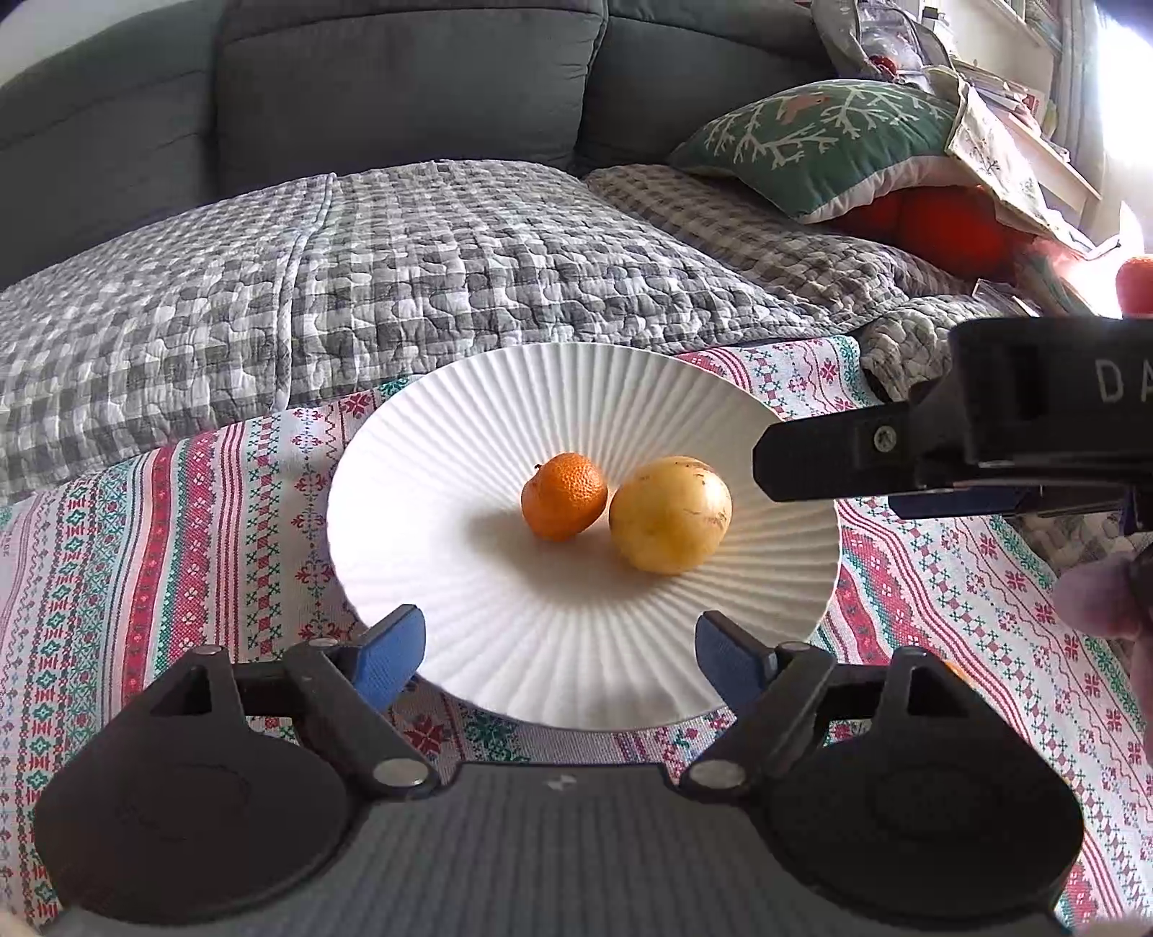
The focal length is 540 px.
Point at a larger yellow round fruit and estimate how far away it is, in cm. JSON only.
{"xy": [671, 514], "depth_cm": 19.9}
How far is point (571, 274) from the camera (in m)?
0.340
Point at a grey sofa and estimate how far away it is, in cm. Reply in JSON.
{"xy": [404, 80], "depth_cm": 55.5}
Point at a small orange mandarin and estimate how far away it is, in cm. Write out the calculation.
Pixel: (564, 496)
Endpoints: (524, 519), (602, 475)
Span in the image = √((602 - 524)² + (519 - 475)²) = 90 px
Physical span ≈ 3.8 cm
Distance = focal length · physical span / span in the image = 540 · 3.8 / 90 = 22.8 cm
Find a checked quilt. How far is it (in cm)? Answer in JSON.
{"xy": [433, 267], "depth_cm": 32.9}
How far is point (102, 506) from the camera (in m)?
0.227
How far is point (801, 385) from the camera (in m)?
0.331
